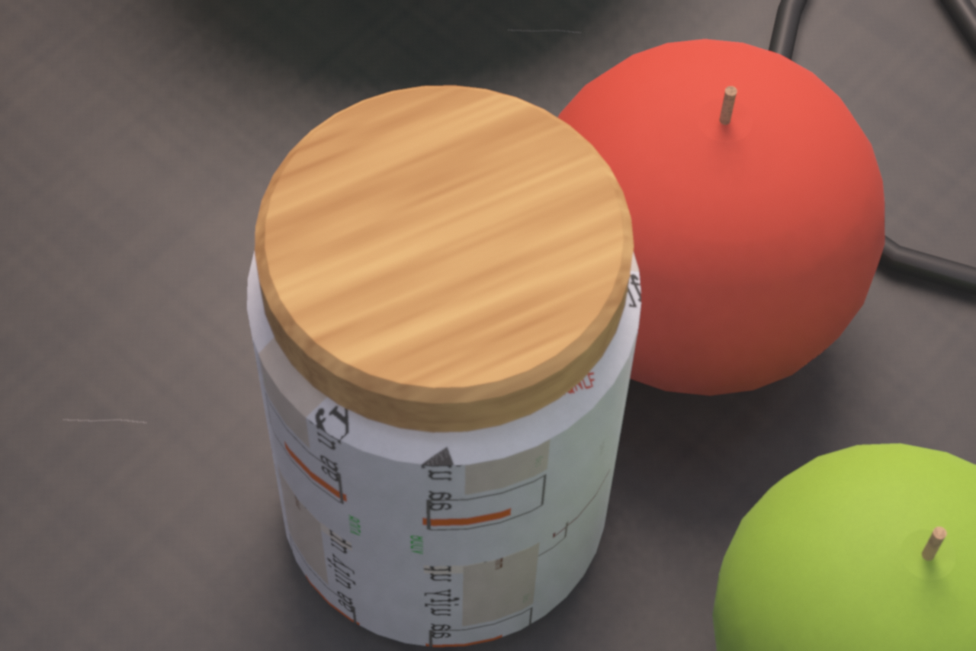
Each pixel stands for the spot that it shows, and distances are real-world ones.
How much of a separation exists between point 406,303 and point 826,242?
113 mm

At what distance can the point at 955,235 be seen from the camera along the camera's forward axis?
19.02 inches

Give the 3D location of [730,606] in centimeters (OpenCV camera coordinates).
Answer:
(4.9, 5.6, 38.4)

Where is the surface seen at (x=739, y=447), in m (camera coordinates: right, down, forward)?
(0.059, 0.029, 0.451)

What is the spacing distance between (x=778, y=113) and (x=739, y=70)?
1.4 centimetres

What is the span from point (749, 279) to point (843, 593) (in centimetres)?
7.3

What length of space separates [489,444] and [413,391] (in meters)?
0.022

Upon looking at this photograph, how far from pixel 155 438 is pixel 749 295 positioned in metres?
0.145

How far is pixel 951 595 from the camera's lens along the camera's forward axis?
36.1cm

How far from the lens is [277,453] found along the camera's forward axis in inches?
15.06

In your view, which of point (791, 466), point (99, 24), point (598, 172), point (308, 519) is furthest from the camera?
point (99, 24)

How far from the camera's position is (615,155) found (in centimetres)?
40.8

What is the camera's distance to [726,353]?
412 millimetres

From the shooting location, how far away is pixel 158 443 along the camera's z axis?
449 mm

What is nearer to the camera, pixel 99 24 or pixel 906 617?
pixel 906 617

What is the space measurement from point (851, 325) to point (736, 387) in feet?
0.178

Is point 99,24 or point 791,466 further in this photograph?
point 99,24

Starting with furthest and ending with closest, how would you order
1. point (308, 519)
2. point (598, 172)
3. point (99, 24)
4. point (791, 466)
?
point (99, 24) > point (791, 466) > point (308, 519) > point (598, 172)

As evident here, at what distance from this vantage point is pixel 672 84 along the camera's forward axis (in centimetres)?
41.4

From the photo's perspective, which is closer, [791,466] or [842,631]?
[842,631]

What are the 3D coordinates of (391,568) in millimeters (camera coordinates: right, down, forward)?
(-19, 49, 385)

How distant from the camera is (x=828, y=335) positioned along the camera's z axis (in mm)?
423

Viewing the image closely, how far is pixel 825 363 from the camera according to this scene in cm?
46.3
